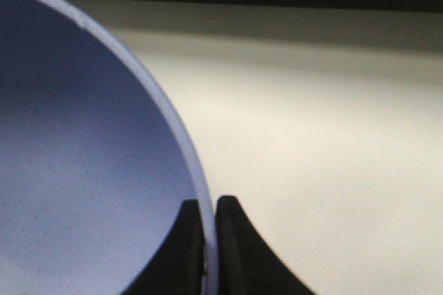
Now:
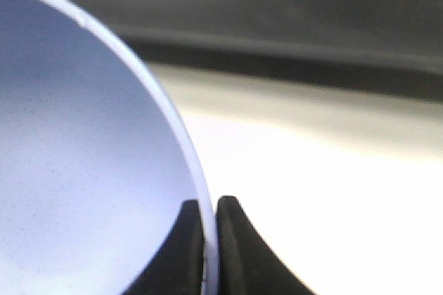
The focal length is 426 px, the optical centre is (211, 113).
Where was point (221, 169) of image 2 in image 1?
[302, 153]
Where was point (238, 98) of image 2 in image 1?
[325, 71]
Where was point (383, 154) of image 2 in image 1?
out of view
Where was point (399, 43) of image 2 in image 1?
out of view
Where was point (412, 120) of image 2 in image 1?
out of view
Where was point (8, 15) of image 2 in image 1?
moved
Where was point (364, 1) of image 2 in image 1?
out of view
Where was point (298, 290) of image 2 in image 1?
on the gripper
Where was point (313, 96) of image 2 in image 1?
[416, 65]
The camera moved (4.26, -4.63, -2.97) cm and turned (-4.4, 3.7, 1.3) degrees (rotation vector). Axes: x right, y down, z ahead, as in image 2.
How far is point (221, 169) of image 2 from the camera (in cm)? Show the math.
Same point in image 1: (302, 153)
Lens distortion: small
Corrected for the turn = (302, 153) rotated by (4.4, -3.7, -1.3) degrees = (274, 118)
Disparity in x = 274 − 221 = 53 px
Pixels from centre = 274 − 211 = 63 px
Depth = (focal length × move right − pixels from centre × move ahead) ÷ disparity = (426 × 4.26 − 63 × (-2.97)) ÷ 53 = (1814.76 − (-187.11)) ÷ 53 = 2001.87 ÷ 53 = 37.8 cm
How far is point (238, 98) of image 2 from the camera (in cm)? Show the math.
Same point in image 1: (325, 71)
Lens distortion: small
Corrected for the turn = (325, 71) rotated by (4.4, -3.7, -1.3) degrees = (296, 36)
Disparity in y = 36 − 98 = -62 px
Pixels from centre = 36 − 113 = -77 px
Depth = (focal length × move down − pixels from centre × move ahead) ÷ disparity = (426 × (-4.63) − (-77) × (-2.97)) ÷ (-62) = (-1972.38 − 228.69) ÷ (-62) = -2201.07 ÷ (-62) = 35.5 cm
